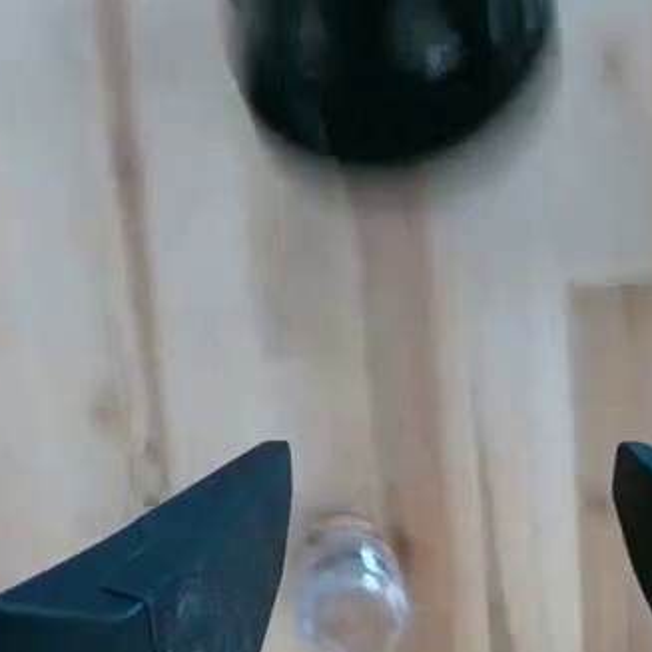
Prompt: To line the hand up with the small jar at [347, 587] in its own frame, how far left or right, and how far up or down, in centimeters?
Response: It's 2.7 cm left and 9.6 cm down in the gripper's frame.

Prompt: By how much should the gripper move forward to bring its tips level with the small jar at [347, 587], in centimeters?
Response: The small jar at [347, 587] is 8.4 cm ahead.

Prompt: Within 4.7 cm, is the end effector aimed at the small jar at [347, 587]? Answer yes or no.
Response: No.

